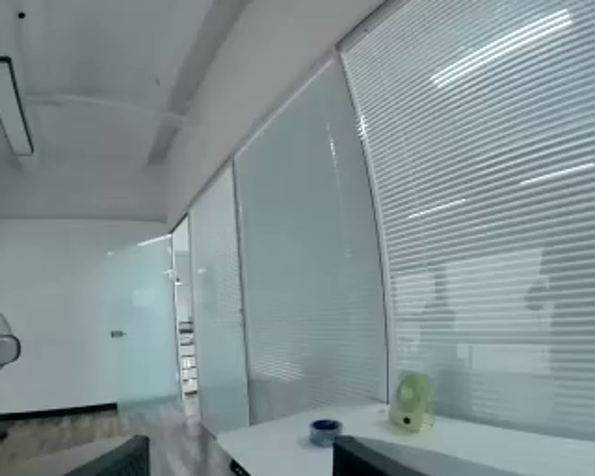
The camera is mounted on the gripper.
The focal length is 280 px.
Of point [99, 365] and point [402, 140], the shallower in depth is point [402, 140].
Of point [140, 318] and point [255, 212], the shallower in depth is point [255, 212].
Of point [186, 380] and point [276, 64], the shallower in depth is point [276, 64].
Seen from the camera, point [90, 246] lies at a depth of 2.59m.
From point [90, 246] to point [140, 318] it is 1.00m.
